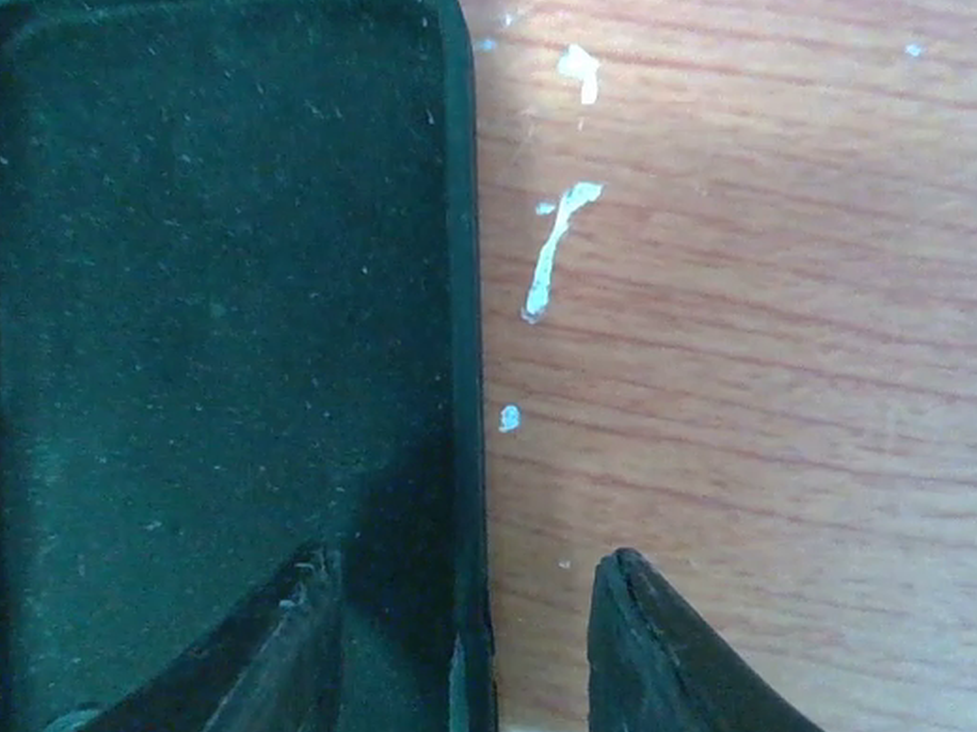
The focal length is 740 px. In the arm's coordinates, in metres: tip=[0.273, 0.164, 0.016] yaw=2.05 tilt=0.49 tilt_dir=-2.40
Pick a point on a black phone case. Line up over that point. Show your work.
Black phone case: at (208, 209)
Where the gripper would land: (478, 558)
Gap right in the picture ≈ -0.039 m
Gap up in the picture ≈ 0.048 m
Picture right, in the arm's axes = (cos(yaw), sin(yaw)) = (cos(2.05), sin(2.05)) = (-0.461, 0.887)
Picture up, in the arm's axes = (-sin(yaw), cos(yaw)) = (-0.887, -0.461)
Move = gap right * picture right + gap up * picture up = -0.039 * (-0.461, 0.887) + 0.048 * (-0.887, -0.461) = (-0.025, -0.057) m
New position = tip + move = (0.273, 0.164) + (-0.025, -0.057) = (0.248, 0.107) m
Length of the move = sqrt((-0.025)^2 + (-0.057)^2) = 0.062 m
Lined up before the move (within 0.02 m)? 0.062 >= 0.02, so no
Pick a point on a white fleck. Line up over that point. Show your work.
White fleck: at (576, 64)
Where the gripper would land: (478, 558)
Gap right in the picture ≈ 0.014 m
Gap up in the picture ≈ 0.067 m
Picture right, in the arm's axes = (cos(yaw), sin(yaw)) = (cos(2.05), sin(2.05)) = (-0.461, 0.887)
Picture up, in the arm's axes = (-sin(yaw), cos(yaw)) = (-0.887, -0.461)
Move = gap right * picture right + gap up * picture up = 0.014 * (-0.461, 0.887) + 0.067 * (-0.887, -0.461) = (-0.066, -0.018) m
New position = tip + move = (0.273, 0.164) + (-0.066, -0.018) = (0.207, 0.146) m
Length of the move = sqrt((-0.066)^2 + (-0.018)^2) = 0.068 m
Lined up before the move (within 0.02 m)? 0.068 >= 0.02, so no
